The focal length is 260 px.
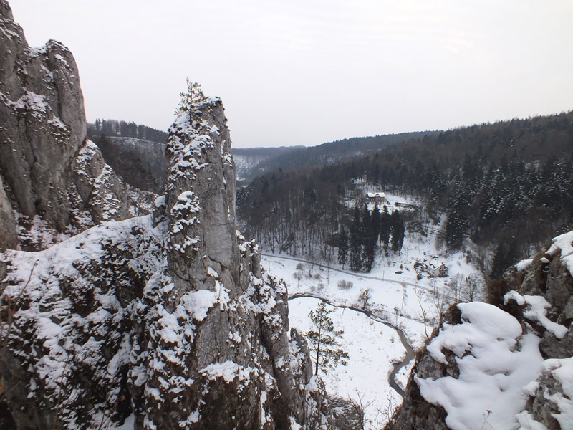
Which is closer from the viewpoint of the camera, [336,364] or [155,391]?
[155,391]

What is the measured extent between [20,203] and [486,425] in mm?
20460

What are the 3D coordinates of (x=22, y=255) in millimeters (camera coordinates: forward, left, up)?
(10656, 10619, -1628)

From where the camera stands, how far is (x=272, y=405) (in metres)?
12.9

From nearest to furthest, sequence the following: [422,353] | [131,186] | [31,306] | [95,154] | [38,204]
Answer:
[422,353]
[31,306]
[38,204]
[95,154]
[131,186]

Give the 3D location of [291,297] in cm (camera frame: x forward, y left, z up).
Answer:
(4272, -87, -1323)

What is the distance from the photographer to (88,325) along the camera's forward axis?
1095 centimetres

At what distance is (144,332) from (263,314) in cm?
593

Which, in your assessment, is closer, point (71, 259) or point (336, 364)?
point (71, 259)

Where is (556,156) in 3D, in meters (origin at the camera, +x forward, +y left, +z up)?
(68.12, -69.36, 15.01)

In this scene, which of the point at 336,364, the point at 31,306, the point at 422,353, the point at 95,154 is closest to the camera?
the point at 422,353

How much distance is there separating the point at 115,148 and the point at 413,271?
6282cm

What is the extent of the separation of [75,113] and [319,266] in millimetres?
50493

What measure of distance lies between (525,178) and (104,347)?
8461cm

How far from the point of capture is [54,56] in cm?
1595

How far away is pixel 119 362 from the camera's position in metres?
11.3

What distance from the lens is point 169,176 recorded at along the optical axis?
40.3ft

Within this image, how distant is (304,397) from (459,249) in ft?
186

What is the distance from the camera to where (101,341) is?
11125 millimetres

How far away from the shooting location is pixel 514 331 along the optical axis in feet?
24.4

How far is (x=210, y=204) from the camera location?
1227 cm

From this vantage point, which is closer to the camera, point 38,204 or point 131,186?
point 38,204

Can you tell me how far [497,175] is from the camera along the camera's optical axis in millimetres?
69312
